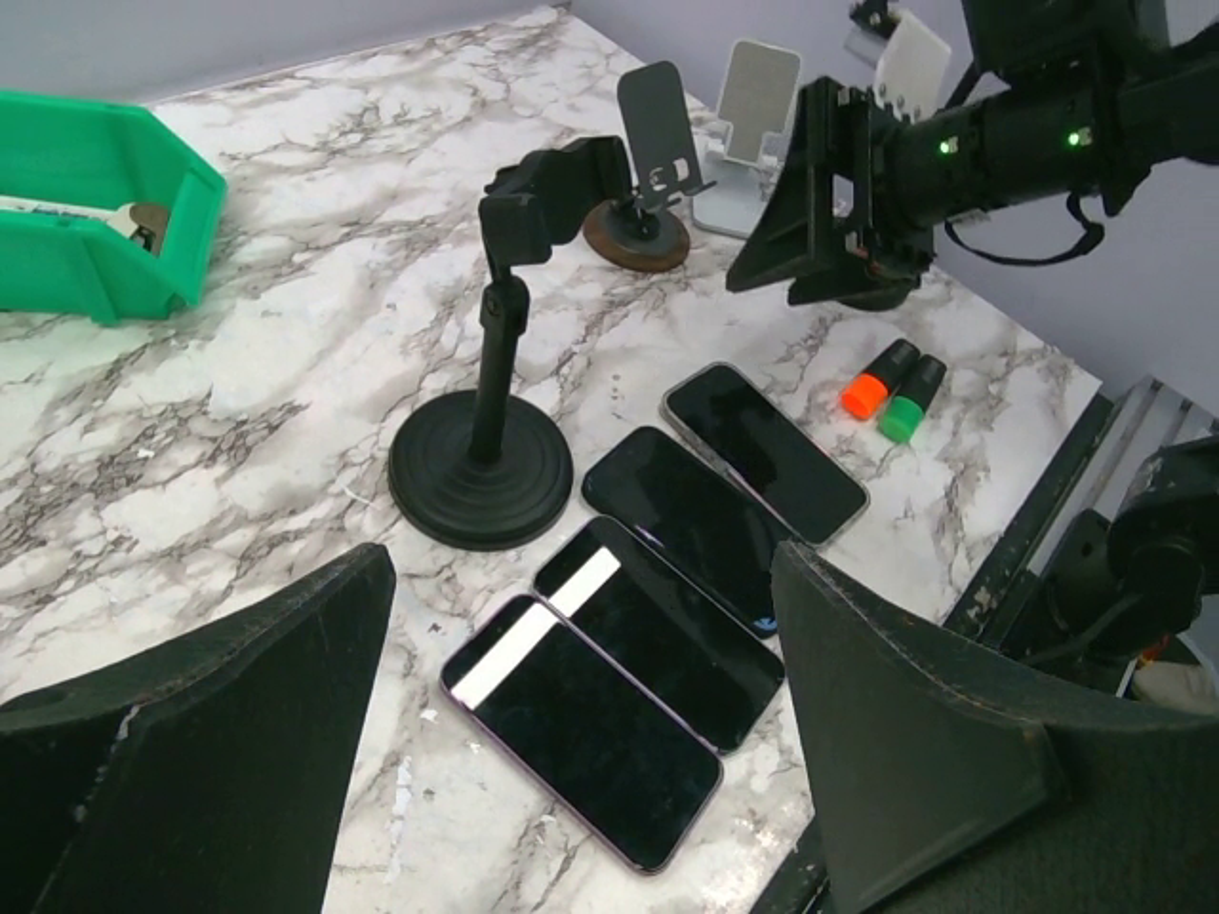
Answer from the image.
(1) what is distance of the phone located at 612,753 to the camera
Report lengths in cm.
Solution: Looks like 37.7 centimetres.
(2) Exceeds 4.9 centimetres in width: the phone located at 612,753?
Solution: Yes
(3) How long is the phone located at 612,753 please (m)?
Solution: Around 0.144 metres, longest side.
